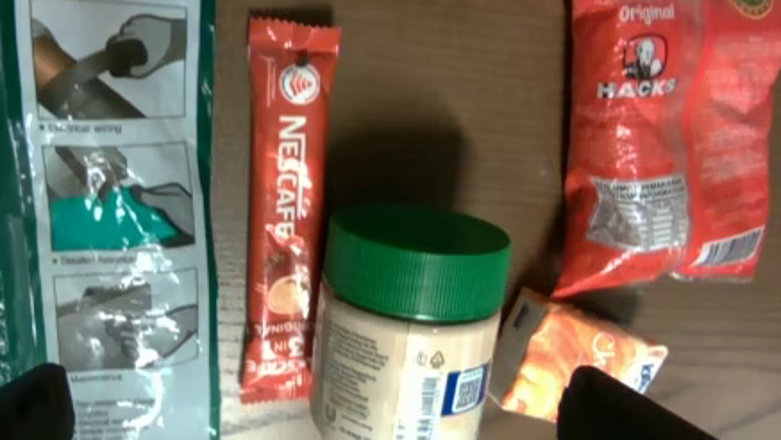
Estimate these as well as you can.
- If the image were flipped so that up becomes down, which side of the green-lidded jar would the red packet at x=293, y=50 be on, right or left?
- Left
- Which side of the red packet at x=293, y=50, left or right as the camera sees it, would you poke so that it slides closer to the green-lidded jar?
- Left
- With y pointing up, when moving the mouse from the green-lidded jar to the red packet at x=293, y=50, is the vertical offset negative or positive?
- Positive
